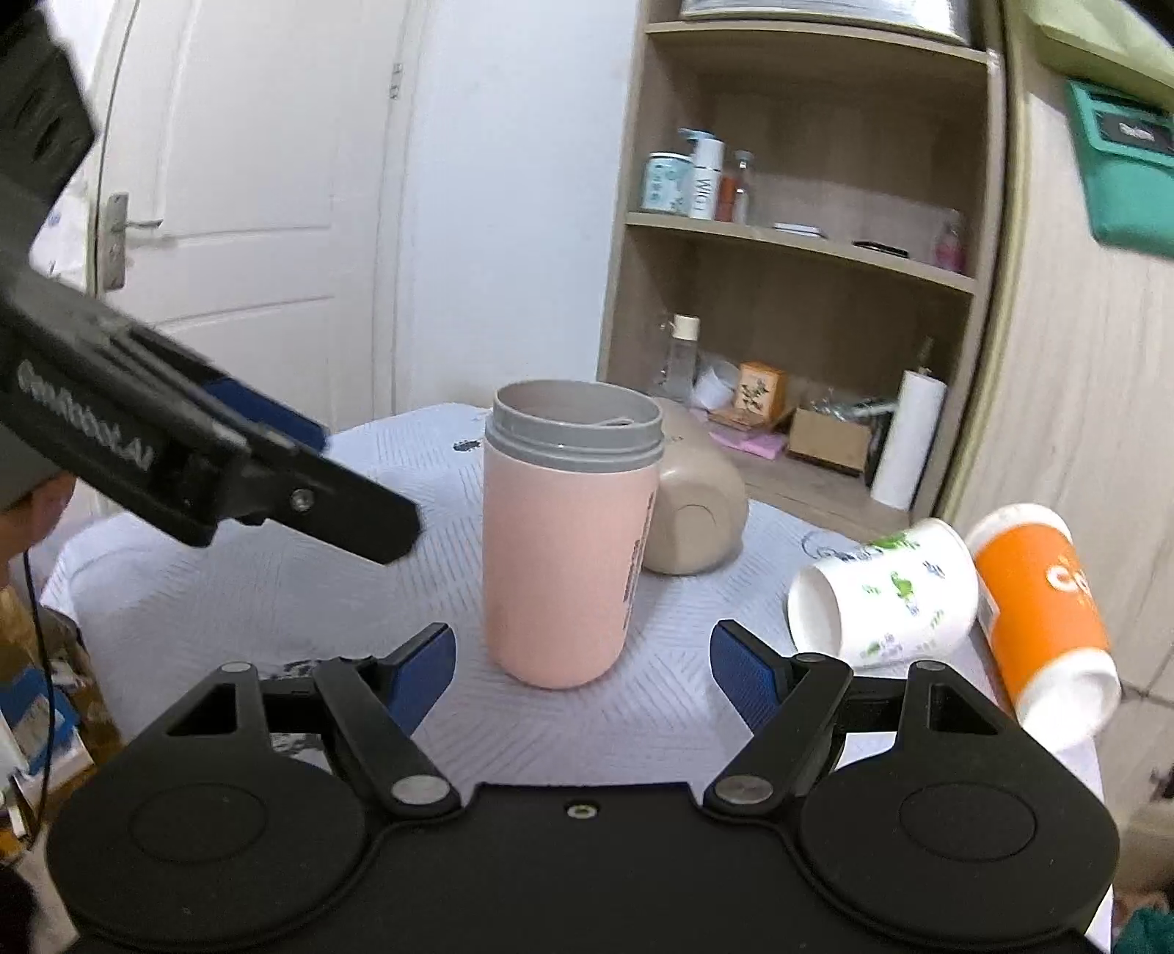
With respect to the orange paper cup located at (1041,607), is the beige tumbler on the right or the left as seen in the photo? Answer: Left
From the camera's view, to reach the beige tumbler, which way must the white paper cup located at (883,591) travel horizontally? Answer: Left
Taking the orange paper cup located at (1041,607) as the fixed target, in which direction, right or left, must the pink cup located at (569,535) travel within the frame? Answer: Right
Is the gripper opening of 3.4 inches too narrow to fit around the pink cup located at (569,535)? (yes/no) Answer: No
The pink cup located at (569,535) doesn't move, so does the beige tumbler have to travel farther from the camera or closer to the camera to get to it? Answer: Closer
